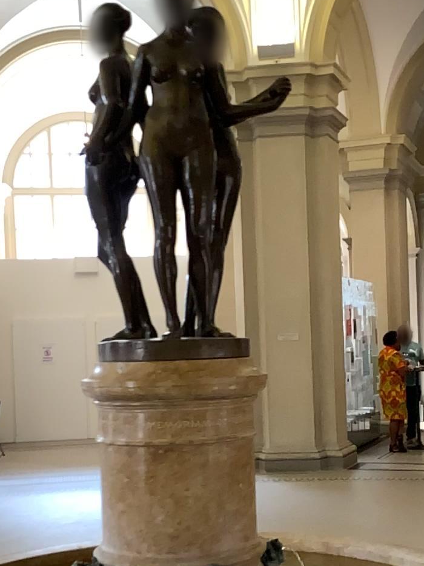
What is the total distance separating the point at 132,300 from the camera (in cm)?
268

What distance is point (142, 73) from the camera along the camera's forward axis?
8.80 feet

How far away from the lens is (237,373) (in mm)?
2613

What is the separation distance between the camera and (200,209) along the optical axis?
2.66 metres

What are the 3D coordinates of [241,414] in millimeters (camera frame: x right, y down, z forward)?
(81, 360, 2635)

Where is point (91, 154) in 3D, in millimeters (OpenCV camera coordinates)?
(-333, -352, 2721)

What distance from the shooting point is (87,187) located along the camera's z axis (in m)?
2.70

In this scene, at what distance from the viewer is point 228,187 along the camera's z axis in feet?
9.18

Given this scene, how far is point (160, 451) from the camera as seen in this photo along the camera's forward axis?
8.35ft

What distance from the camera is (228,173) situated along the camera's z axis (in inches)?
111

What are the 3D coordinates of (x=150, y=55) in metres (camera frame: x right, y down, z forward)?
(-0.16, -0.61, 2.67)

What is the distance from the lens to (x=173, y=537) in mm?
2534
